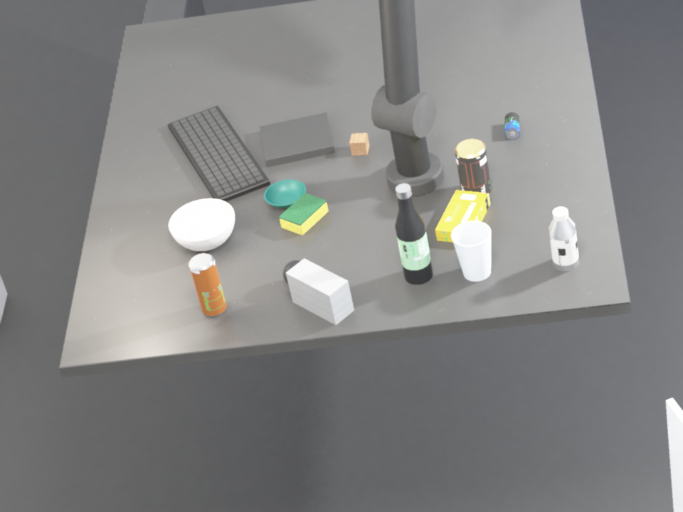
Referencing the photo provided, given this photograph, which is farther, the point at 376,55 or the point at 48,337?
the point at 48,337

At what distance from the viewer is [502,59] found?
14.196 feet

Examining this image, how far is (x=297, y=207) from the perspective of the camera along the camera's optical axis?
3959mm

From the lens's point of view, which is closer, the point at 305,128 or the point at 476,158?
the point at 476,158

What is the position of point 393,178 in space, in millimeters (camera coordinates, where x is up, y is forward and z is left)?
(169, 3976, -115)

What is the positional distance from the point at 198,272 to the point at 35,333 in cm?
162.3

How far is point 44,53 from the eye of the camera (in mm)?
6373

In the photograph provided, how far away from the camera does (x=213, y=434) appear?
4.751 metres

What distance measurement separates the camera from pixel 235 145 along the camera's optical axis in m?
4.205

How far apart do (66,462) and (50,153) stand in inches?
56.89

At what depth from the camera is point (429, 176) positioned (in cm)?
396.1

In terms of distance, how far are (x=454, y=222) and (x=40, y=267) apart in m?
1.969

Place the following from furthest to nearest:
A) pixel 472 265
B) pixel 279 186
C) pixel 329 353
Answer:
pixel 329 353 → pixel 279 186 → pixel 472 265

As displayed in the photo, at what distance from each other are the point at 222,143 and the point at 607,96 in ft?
5.893

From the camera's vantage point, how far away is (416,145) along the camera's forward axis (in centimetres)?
391.8

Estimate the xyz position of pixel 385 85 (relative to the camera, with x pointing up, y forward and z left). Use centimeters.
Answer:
(36.3, 385.5, -9.5)

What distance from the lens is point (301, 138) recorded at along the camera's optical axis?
4.176m
